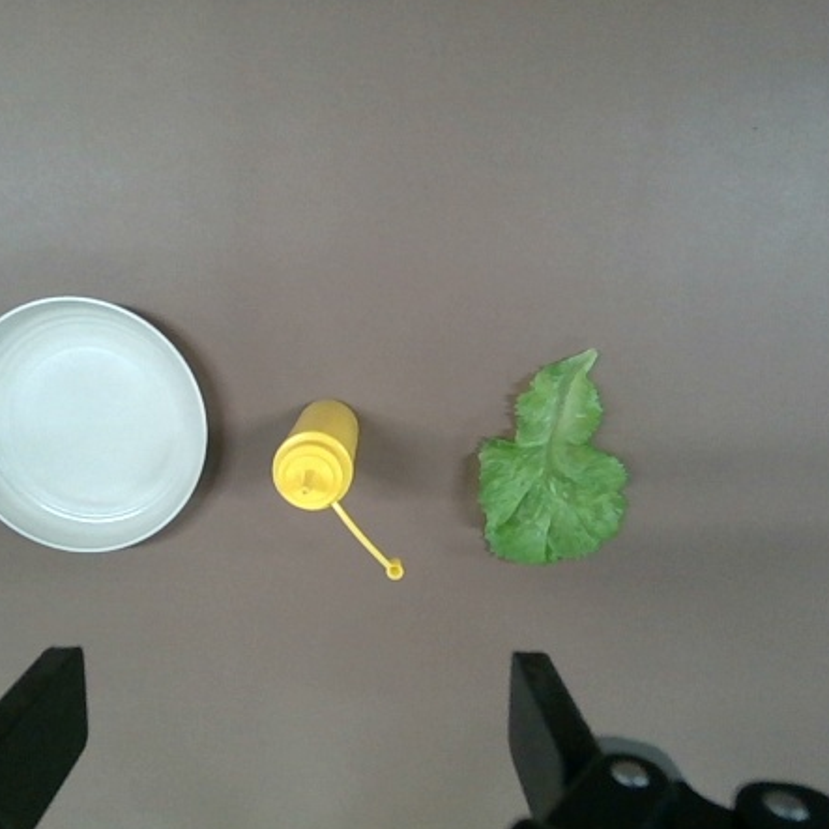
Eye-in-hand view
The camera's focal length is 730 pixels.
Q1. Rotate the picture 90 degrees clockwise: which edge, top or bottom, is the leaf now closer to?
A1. bottom

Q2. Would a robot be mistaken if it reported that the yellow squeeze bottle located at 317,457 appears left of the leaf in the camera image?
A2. no

